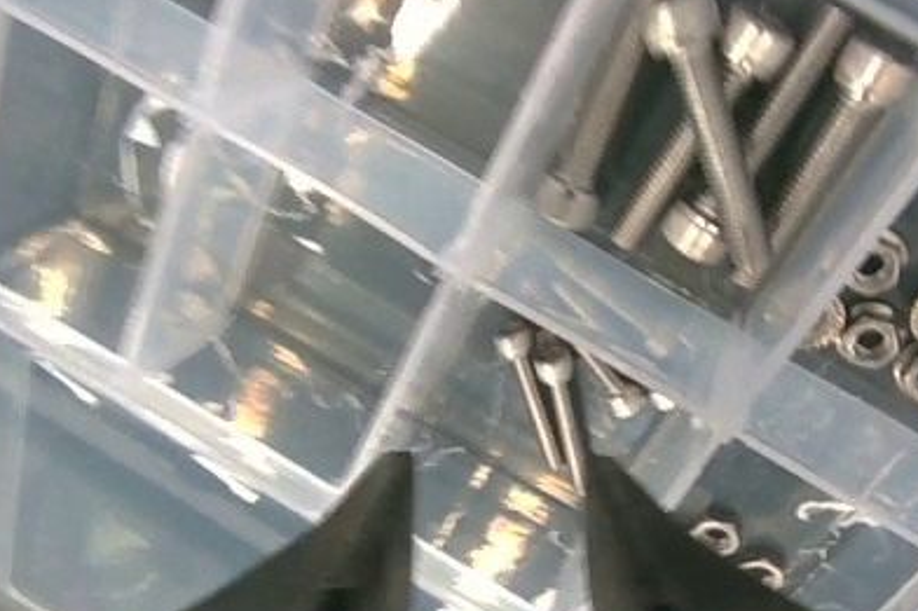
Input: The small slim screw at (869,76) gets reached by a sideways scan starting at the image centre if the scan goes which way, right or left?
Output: right
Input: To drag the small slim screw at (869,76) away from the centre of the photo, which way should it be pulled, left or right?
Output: right
